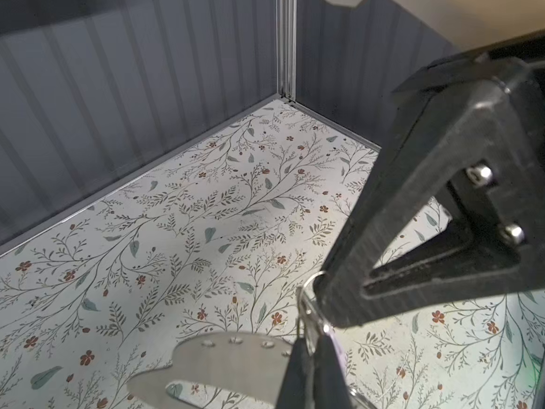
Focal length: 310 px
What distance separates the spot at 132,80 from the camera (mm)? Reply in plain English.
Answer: Looks like 599 millimetres.
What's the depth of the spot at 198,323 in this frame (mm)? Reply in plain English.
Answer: The spot at 198,323 sits about 474 millimetres away.
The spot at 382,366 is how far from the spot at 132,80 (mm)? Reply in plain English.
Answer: approx 602 millimetres
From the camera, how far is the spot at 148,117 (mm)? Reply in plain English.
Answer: Somewhere near 660 millimetres.
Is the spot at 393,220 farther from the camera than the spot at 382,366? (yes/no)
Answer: No
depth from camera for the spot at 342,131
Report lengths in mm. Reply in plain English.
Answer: 748 millimetres or so.
